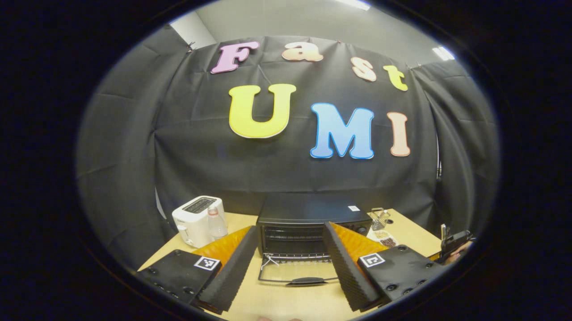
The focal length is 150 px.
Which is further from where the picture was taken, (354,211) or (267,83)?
(267,83)

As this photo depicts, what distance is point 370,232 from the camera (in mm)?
495

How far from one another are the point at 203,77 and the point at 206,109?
0.271 meters

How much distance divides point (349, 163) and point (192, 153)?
83.4 cm

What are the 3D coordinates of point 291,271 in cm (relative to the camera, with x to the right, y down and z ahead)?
(1.5, 38.5, 32.8)

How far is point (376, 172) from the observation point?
69.8cm

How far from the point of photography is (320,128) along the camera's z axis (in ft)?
2.209

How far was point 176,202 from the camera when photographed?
0.653 metres

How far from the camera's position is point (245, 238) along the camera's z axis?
11.1 cm

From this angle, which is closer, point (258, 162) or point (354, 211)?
point (354, 211)

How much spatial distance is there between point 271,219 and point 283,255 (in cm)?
16.6

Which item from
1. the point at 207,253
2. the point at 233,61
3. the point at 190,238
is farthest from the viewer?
the point at 233,61

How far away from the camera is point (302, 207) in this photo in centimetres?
47.3

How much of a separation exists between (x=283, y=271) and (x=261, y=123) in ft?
2.319

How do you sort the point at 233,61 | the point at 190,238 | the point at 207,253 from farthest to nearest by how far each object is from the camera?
the point at 233,61
the point at 190,238
the point at 207,253

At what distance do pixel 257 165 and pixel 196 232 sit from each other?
0.448 meters

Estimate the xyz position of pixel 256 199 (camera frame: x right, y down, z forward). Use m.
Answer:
(-0.157, 0.209, 0.715)

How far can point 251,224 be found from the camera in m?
0.633

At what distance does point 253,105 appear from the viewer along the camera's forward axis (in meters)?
0.660

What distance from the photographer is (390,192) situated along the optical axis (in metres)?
0.725

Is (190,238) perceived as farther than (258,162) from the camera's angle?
No

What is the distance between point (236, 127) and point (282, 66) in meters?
0.484

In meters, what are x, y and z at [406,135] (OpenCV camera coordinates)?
(0.794, -0.212, 0.671)
